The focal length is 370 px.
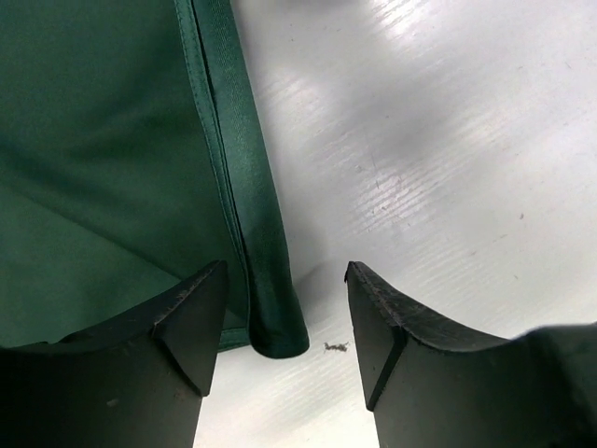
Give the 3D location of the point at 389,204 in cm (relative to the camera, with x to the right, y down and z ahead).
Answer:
(4.3, -1.2, 17.7)

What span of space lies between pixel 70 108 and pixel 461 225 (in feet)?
0.619

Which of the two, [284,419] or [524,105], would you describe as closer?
[524,105]

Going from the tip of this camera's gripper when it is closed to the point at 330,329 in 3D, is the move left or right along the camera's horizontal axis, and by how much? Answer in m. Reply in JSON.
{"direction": "right", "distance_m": 0.021}

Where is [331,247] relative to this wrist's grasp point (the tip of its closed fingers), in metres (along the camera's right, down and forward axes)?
(0.021, -0.007, 0.030)

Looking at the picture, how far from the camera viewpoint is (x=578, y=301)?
0.640 feet

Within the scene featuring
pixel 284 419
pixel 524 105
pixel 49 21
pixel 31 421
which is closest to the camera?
pixel 31 421

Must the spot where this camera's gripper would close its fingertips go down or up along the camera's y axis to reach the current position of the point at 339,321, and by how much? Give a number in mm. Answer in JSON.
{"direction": "down", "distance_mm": 31}

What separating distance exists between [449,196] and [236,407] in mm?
155

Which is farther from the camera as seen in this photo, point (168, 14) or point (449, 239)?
point (449, 239)

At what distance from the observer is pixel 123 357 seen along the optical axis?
0.065 m

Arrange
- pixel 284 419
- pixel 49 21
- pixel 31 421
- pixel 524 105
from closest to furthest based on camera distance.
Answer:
1. pixel 31 421
2. pixel 49 21
3. pixel 524 105
4. pixel 284 419

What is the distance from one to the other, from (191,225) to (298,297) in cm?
6.3

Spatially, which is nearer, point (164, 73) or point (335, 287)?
point (164, 73)

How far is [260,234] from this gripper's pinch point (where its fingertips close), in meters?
0.028

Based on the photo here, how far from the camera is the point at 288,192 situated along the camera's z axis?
0.566ft

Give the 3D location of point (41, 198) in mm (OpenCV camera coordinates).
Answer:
(-119, -14, 165)

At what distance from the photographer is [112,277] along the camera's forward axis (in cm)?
17.2

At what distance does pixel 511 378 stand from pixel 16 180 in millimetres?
198

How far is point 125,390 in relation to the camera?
6.5cm

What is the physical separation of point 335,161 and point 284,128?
28mm

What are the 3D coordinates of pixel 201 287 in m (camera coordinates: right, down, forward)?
(-0.031, 0.018, 0.114)

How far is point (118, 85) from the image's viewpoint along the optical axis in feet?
0.507

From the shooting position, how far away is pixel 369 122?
168mm

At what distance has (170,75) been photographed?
155 millimetres

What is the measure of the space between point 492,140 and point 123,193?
0.175 meters

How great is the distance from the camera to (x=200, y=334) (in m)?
0.111
